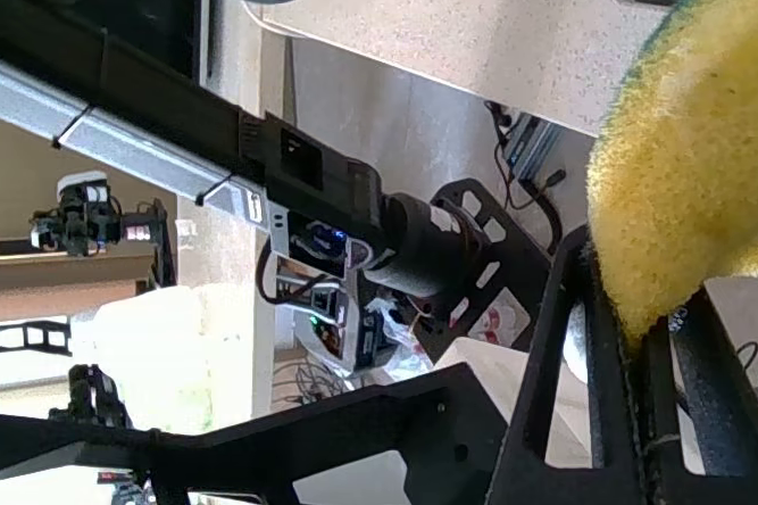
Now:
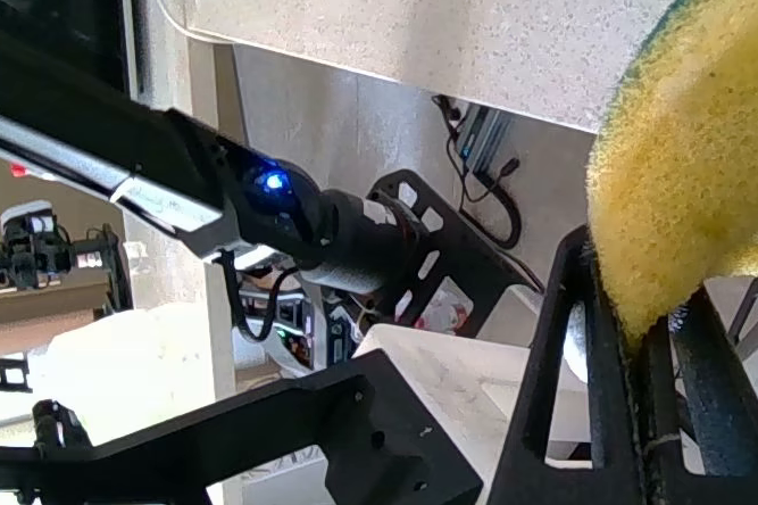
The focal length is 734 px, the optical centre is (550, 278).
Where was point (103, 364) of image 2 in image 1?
[145, 335]
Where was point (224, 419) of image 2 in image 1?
[318, 419]
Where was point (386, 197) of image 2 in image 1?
[451, 204]
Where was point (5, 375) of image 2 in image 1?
[47, 337]
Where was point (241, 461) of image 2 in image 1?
[327, 460]
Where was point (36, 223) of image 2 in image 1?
[91, 192]
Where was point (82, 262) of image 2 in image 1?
[131, 234]
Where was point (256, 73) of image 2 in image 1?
[311, 65]
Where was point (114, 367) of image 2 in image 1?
[155, 341]
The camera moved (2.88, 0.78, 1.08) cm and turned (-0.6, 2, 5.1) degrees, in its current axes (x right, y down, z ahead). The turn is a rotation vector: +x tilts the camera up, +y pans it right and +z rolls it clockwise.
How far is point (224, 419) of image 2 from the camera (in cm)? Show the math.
Match in image 1: (318, 419)
Lens distortion: small
Corrected for the turn = (318, 419) rotated by (0.6, -2, -5.1) degrees = (303, 434)
Disparity in x = 303 − 224 = 79 px
Pixels from centre = 303 − 550 = -247 px
Depth = (focal length × move right − pixels from centre × move ahead) ÷ disparity = (734 × 2.88 − (-247) × 1.08) ÷ 79 = (2113.92 − (-266.76)) ÷ 79 = 2380.68 ÷ 79 = 30.1 cm
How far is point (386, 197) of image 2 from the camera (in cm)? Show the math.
Match in image 1: (451, 204)
Lens distortion: small
Corrected for the turn = (451, 204) rotated by (0.6, -2, -5.1) degrees = (418, 206)
Disparity in x = 418 − 386 = 32 px
Pixels from centre = 418 − 550 = -132 px
Depth = (focal length × move right − pixels from centre × move ahead) ÷ disparity = (734 × 2.88 − (-132) × 1.08) ÷ 32 = (2113.92 − (-142.56)) ÷ 32 = 2256.48 ÷ 32 = 70.5 cm
